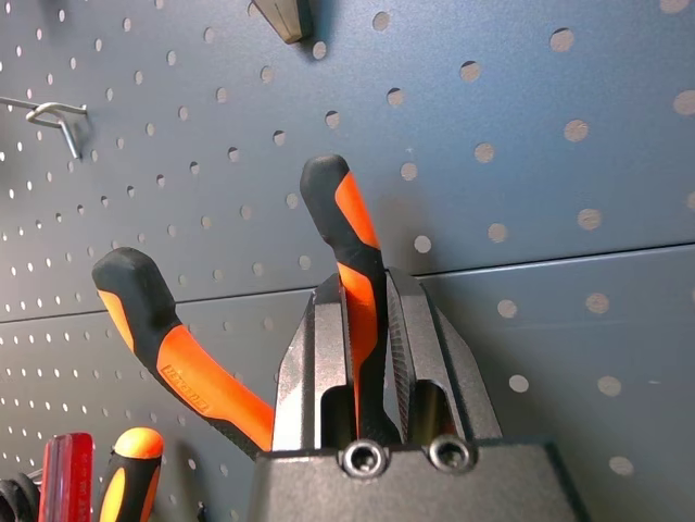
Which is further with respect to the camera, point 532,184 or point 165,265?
point 165,265

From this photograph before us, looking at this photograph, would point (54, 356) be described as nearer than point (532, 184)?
No

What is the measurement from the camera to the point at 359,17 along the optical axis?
146 millimetres

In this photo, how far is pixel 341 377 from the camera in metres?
0.09

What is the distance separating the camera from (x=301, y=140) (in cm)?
16.4

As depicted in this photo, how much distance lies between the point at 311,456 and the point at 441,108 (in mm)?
114

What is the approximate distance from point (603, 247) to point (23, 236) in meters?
0.32

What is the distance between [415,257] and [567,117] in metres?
0.06

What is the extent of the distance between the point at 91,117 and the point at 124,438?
0.16 metres

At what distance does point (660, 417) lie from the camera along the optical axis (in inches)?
4.79

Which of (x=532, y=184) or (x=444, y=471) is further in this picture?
(x=532, y=184)

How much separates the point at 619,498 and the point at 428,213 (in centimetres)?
10.6

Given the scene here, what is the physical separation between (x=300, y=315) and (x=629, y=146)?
0.12m

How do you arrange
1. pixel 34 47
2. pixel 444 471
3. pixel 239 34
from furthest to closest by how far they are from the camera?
pixel 34 47
pixel 239 34
pixel 444 471

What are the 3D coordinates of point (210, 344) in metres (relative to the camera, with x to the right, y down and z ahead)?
(-0.062, 0.040, 0.203)

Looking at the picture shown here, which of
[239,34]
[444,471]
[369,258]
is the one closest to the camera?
[444,471]

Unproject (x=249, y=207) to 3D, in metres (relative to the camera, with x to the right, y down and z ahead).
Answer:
(-0.039, -0.023, 0.181)

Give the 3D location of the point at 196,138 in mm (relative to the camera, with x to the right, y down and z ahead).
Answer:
(-64, -54, 188)

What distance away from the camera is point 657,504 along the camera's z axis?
4.91 inches

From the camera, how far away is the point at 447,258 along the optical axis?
0.14 m

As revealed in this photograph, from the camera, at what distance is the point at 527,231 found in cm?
13.1

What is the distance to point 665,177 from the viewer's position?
0.11 metres

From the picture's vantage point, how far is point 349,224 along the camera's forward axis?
0.11 m
